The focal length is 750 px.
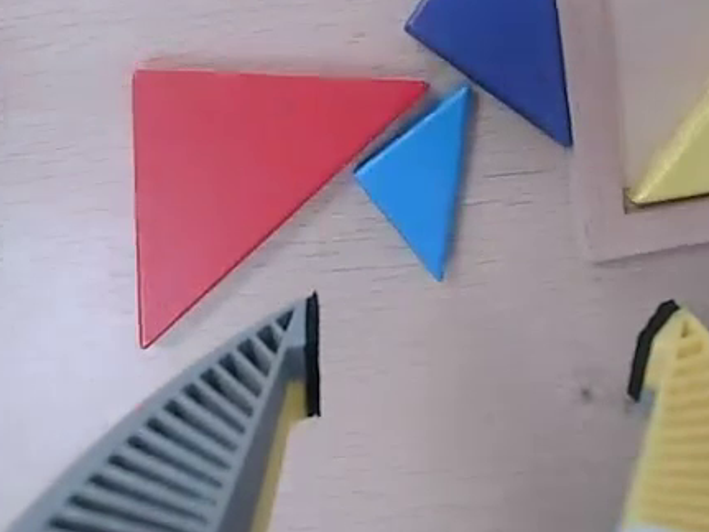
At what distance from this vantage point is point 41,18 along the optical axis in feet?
0.57

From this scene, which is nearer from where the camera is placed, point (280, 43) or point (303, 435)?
point (280, 43)

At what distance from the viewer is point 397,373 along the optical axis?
19.9 cm

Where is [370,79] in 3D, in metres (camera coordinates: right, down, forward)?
(0.004, -0.044, 0.173)

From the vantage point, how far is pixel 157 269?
0.18m

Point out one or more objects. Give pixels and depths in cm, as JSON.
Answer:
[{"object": "light blue triangle", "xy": [421, 178], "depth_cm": 17.9}, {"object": "big red triangle", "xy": [232, 178], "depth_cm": 17.8}]

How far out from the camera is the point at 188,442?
0.09 metres

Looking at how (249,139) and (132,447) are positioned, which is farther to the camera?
(249,139)

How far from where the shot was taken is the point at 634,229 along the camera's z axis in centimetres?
18.3

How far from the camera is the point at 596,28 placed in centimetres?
17.1

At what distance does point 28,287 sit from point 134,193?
0.04 metres

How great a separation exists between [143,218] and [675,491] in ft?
0.43

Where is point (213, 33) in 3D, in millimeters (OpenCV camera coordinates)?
(-34, -55, 174)

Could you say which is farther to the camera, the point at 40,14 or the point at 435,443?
the point at 435,443

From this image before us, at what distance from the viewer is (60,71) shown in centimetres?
17.7

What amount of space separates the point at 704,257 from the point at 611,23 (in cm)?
6.4

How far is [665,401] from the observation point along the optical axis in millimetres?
104

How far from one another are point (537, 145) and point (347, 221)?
5.0 centimetres
